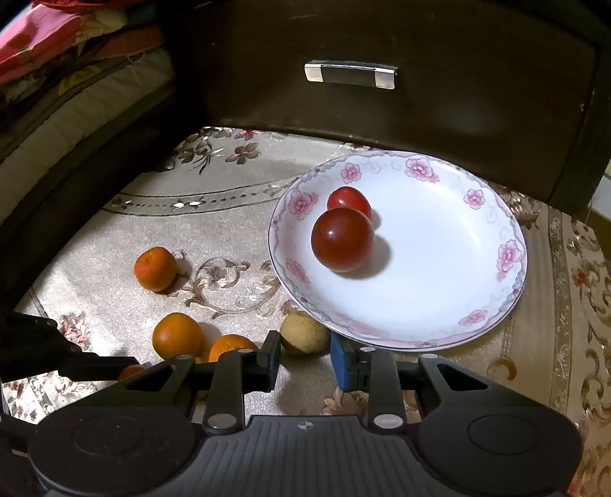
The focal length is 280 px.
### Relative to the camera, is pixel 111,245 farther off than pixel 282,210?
yep

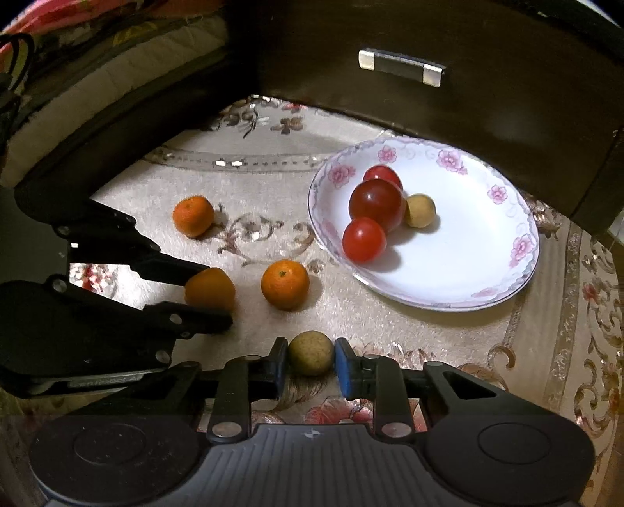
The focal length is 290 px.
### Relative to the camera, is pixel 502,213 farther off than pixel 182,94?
nope

